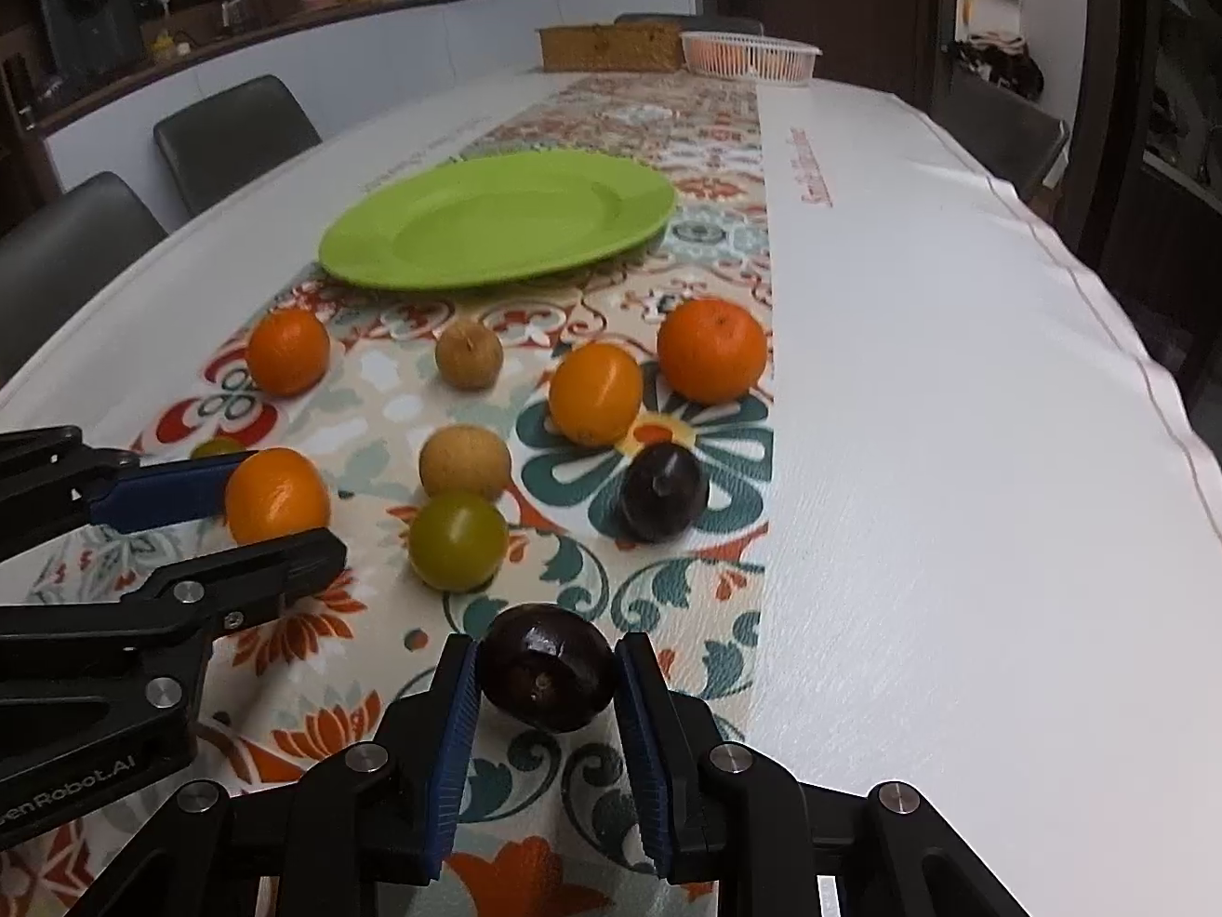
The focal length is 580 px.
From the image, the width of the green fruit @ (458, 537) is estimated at 2.8 centimeters.
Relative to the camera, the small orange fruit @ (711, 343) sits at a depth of 18.8 centimeters.
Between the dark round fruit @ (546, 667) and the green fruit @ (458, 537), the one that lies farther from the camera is the green fruit.
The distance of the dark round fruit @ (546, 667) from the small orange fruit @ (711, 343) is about 12.9 centimeters.
